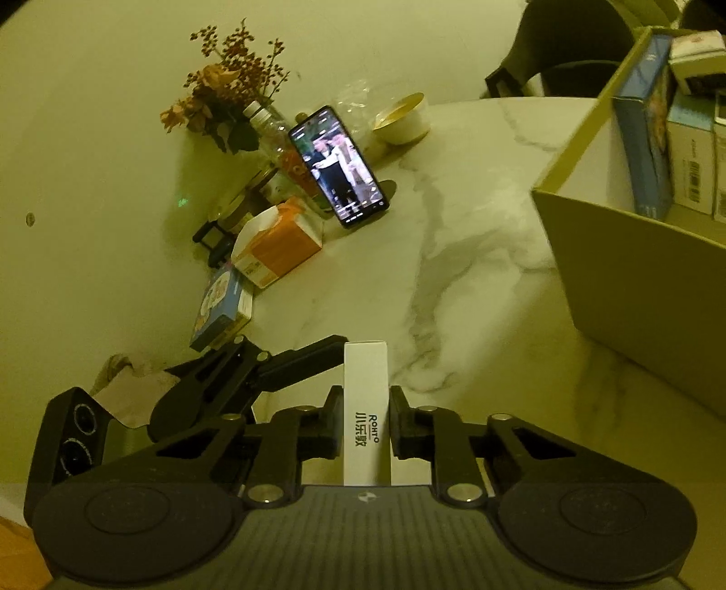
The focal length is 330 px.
1. How far off is the point at (x=544, y=255) from whoever took this picture? (Unit: centimetres) No need to be exact. Just the number.
22
2. If I'm looking through this camera, how far away is the point at (x=104, y=194)? (Unit: centimetres) No need to be exact. Just the number.
55
3. Can you tell how far the point at (x=380, y=336) is from the camera? (Unit: centimetres) No need to be exact. Just the number.
28
4. how far is the point at (x=521, y=145) from the point at (x=213, y=504) in real life
(Unit: centimetres) No need to be exact. Just the number.
40
5. the depth at the point at (x=108, y=439)? (Unit: centimetres) No need to be exact. Just the number.
13
6. Give the depth of the point at (x=213, y=504) relative to the camera. (Unit: centimetres) No need to be exact. Just the number.
5
7. Could you estimate how far the point at (x=186, y=416) is from the camera? (Unit: centimetres) No need to be exact. Just the number.
15
8. Given 60 cm, is the point at (x=521, y=145) nearer the camera than that?
yes
